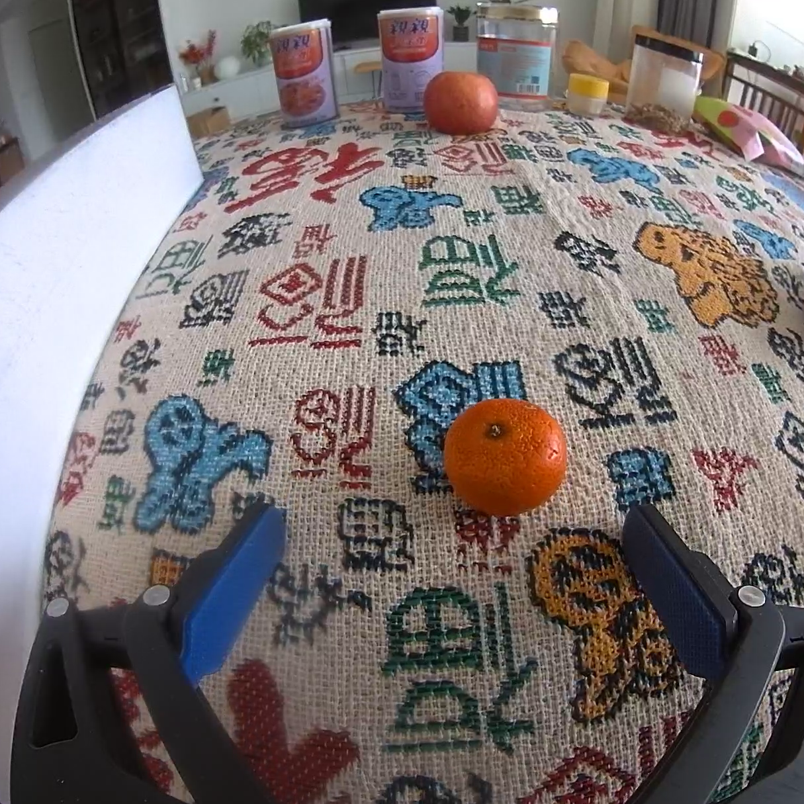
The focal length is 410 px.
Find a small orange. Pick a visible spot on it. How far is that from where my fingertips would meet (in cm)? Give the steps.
Where the fingertips would meet: pixel (448, 498), depth: about 13.1 cm
Small orange: pixel (505, 454), depth: about 9.8 cm
Forward = object depth - fingertip depth = 9.8 - 13.1 = -3.3 cm
Right of the fingertips: about 1.4 cm
Down from the fingertips: about -2.0 cm
Distance = sqrt(forward^2 + right^2 + down^2) = sqrt((-3.3)^2 + 1.4^2 + (-2.0)^2) = 4.1 cm
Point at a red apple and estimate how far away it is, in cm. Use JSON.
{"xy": [460, 102], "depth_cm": 27.2}
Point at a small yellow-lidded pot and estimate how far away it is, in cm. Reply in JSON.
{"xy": [587, 91], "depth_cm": 33.8}
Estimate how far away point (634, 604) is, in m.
0.094
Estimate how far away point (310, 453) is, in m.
0.125
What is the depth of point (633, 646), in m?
0.087
